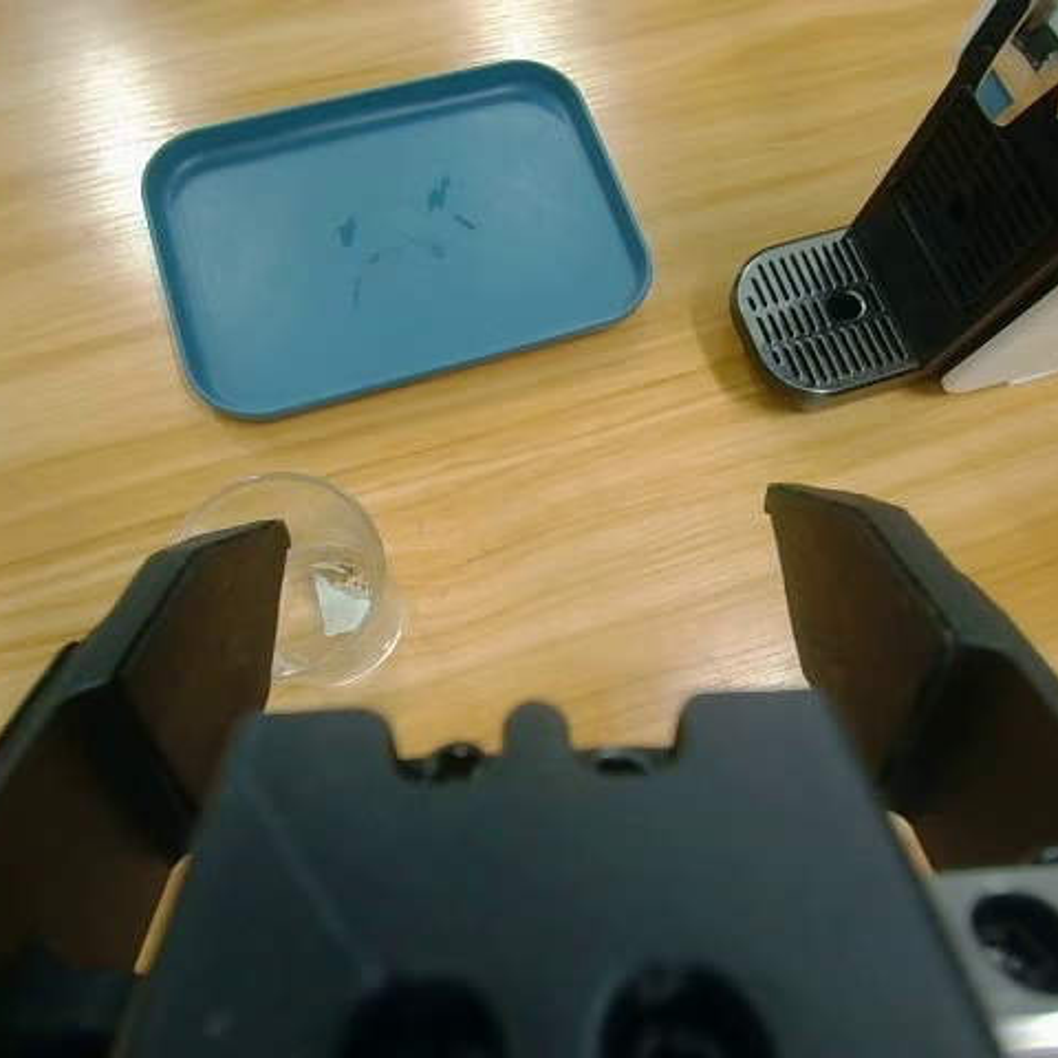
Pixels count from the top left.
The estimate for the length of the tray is 242 millimeters.
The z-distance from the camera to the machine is 234 millimeters.
